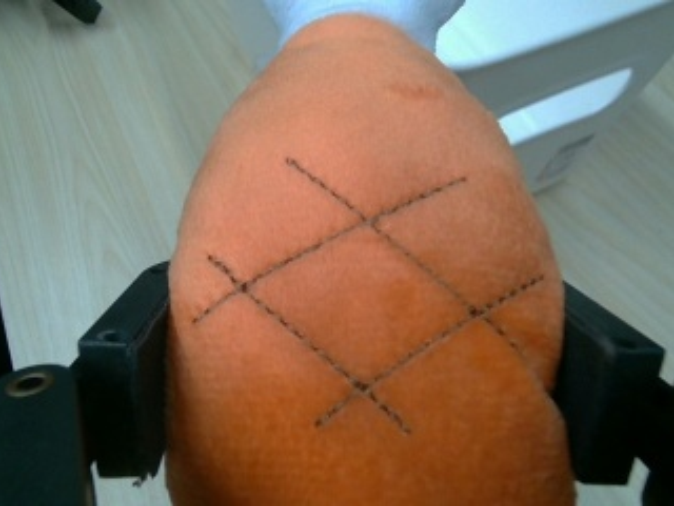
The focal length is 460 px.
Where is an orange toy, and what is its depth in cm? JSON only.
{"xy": [365, 336], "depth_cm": 6.6}
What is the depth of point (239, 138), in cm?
7.6
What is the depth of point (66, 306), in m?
0.276
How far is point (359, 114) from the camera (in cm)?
7.1
